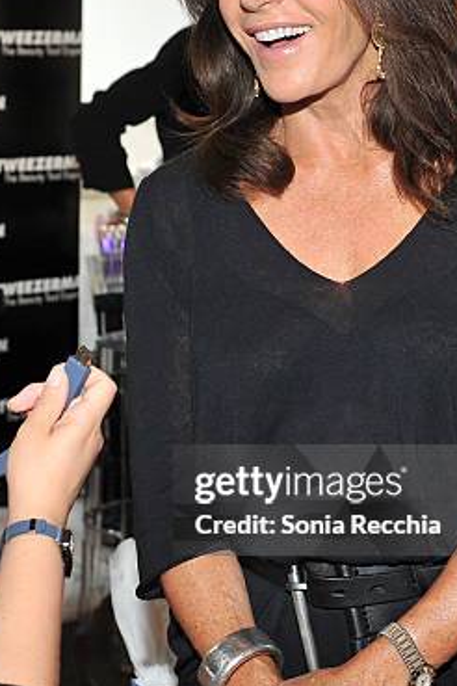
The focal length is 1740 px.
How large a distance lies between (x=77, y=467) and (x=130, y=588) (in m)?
1.65

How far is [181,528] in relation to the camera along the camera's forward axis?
1751 millimetres

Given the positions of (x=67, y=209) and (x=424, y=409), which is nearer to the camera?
(x=424, y=409)

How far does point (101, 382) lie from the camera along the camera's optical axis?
1.41 metres

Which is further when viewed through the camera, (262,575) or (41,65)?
(41,65)

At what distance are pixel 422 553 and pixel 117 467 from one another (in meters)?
3.43

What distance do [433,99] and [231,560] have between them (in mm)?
513

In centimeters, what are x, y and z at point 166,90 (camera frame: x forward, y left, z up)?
(381, 14, 55)

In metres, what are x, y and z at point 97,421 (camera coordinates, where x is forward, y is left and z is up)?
(1.37, 0.10, -0.06)

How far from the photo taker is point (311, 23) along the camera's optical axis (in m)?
1.76

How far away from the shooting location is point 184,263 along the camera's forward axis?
5.85ft

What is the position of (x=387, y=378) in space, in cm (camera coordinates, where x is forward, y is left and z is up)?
(168, -15, -3)

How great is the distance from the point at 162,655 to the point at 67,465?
160 centimetres

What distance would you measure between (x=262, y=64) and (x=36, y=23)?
4048mm

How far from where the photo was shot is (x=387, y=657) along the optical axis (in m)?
1.64

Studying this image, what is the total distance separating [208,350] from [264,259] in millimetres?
108

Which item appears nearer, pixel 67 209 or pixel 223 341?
pixel 223 341

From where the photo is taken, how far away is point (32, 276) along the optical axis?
18.9 ft

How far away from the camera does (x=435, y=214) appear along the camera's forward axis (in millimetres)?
1735

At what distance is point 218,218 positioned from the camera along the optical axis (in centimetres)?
180

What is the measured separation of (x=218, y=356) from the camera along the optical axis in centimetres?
174
